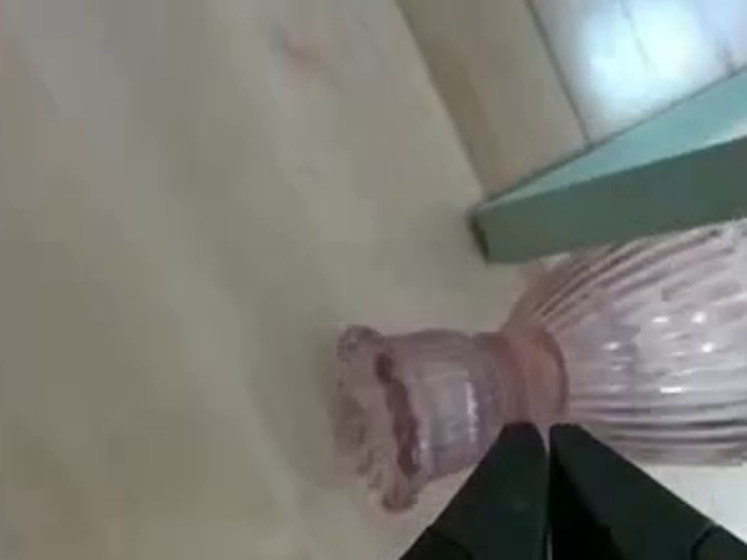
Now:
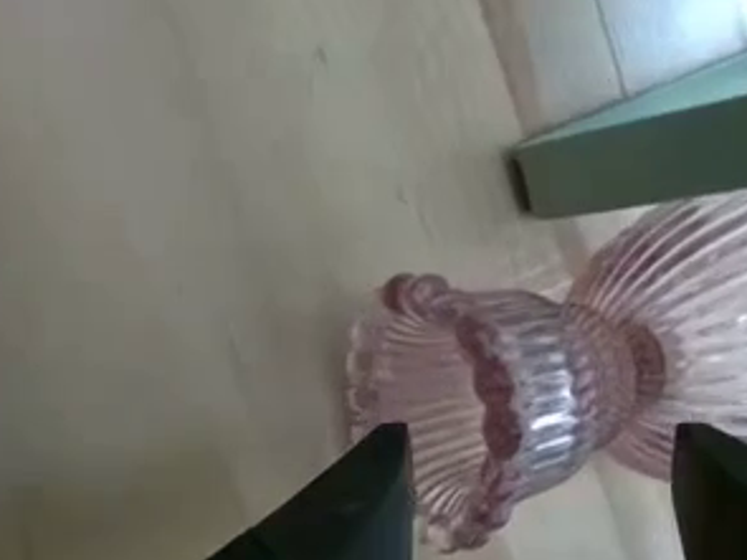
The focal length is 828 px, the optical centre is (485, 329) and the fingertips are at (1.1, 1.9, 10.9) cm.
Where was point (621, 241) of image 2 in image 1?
[542, 284]
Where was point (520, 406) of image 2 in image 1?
[421, 417]
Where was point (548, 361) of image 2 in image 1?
[450, 383]
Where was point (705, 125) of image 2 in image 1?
[617, 190]
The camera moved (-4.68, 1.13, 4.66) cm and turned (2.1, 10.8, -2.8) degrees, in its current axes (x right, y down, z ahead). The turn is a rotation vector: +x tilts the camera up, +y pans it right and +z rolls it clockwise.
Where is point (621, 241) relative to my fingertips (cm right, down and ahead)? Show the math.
Same point in image 1: (542, 284)
Lens distortion: small
Corrected for the turn = (542, 284) rotated by (-2.1, -10.8, 2.8) degrees = (387, 313)
Parallax in x = 387 - 621 = -234 px
Pixels from centre = 387 - 485 = -98 px
Depth = (focal length × move right - pixels from centre × move ahead) / parallax = (828 × (-4.68) - (-98) × 4.66) / (-234) = (-3875.04 - (-456.68)) / (-234) = -3418.36 / (-234) = 14.6 cm
Right of the camera = (x - centre x) × depth / focal length = (621 - 485) × 14.6 / 828 = 2.4 cm
Down from the camera = (y - centre y) × depth / focal length = (241 - 329) × 14.6 / 828 = -1.6 cm
From the fingertips = (right, down, depth) - fingertips = (2.4, -1.6, 14.6) - (1.1, 1.9, 10.9) = (1.3, -3.5, 3.7) cm
Would closing now pinch that exact spot? no
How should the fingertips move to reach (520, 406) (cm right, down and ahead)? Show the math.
Same point in image 1: (421, 417)
Lens distortion: small
Corrected for the turn = (421, 417) rotated by (-2.1, -10.8, 2.8) degrees = (254, 444)
Parallax in x = 254 - 520 = -266 px
Pixels from centre = 254 - 485 = -231 px
Depth = (focal length × move right - pixels from centre × move ahead) / parallax = (828 × (-4.68) - (-231) × 4.66) / (-266) = (-3875.04 - (-1076.46)) / (-266) = -2798.58 / (-266) = 10.5 cm
Right of the camera = (x - centre x) × depth / focal length = (520 - 485) × 10.5 / 828 = 0.4 cm
Down from the camera = (y - centre y) × depth / focal length = (406 - 329) × 10.5 / 828 = 1.0 cm
From the fingertips = (right, down, depth) - fingertips = (0.4, 1.0, 10.5) - (1.1, 1.9, 10.9) = (-0.7, -0.9, -0.4) cm
Would closing now pinch that exact spot? yes
